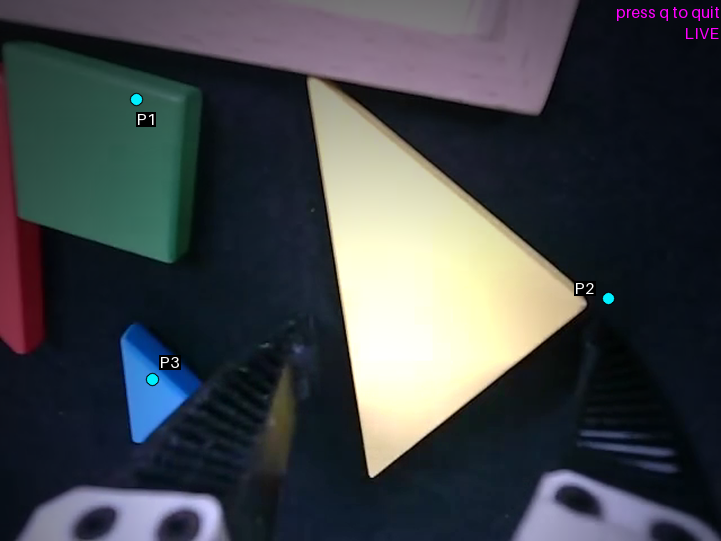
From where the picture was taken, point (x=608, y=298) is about 0.110 metres away.
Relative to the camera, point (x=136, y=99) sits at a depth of 0.093 metres.
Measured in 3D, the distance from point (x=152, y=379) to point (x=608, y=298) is 0.105 metres.
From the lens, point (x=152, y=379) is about 0.122 metres away.
